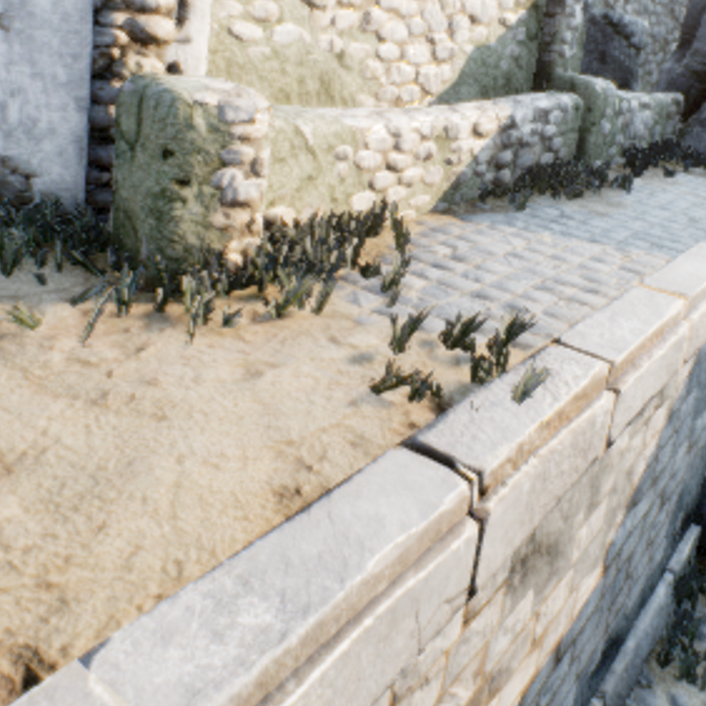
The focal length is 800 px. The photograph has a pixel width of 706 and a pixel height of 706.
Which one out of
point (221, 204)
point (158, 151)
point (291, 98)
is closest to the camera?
point (158, 151)

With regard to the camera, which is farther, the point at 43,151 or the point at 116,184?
the point at 43,151

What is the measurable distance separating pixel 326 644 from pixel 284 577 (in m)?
0.23

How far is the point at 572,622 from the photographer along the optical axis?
5228 mm

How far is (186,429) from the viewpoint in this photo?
3.65m

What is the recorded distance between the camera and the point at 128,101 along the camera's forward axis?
4.69 meters

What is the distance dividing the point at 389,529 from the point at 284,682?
0.58 meters

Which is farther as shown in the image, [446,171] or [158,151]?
[446,171]

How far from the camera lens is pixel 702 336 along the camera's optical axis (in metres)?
5.75

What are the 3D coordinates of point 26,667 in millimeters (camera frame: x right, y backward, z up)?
(-842, -2562, -791)

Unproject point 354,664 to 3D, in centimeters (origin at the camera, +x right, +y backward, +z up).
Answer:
(3, -274, -91)

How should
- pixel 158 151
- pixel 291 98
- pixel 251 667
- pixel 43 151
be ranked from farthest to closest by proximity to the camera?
pixel 291 98
pixel 43 151
pixel 158 151
pixel 251 667

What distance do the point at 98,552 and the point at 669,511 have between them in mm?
5463

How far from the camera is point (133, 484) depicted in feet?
10.8

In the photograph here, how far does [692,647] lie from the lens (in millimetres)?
7163

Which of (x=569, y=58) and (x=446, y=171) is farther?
(x=569, y=58)

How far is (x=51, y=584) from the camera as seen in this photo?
9.30 feet

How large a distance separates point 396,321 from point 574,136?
5559mm

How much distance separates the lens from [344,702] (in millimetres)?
2775

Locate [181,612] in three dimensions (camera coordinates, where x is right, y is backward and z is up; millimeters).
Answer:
(-452, -2571, -683)

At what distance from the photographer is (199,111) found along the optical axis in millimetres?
4492

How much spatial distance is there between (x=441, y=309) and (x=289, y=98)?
244cm

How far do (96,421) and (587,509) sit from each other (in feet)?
8.82
